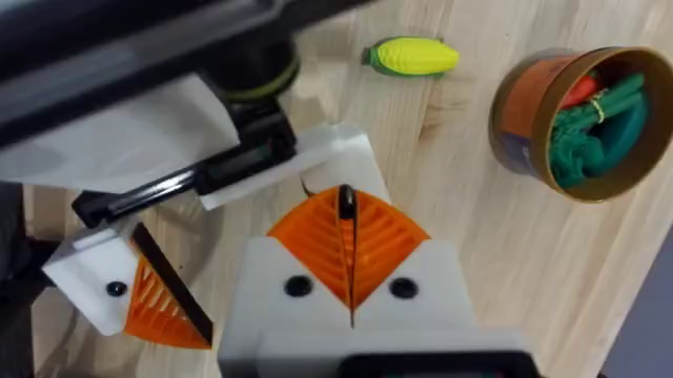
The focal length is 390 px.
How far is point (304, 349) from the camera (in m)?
0.100
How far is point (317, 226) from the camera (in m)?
0.172
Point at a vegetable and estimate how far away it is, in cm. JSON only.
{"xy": [413, 56], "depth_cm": 34.2}
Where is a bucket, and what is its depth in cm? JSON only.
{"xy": [516, 116], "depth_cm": 36.5}
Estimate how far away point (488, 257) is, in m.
0.480
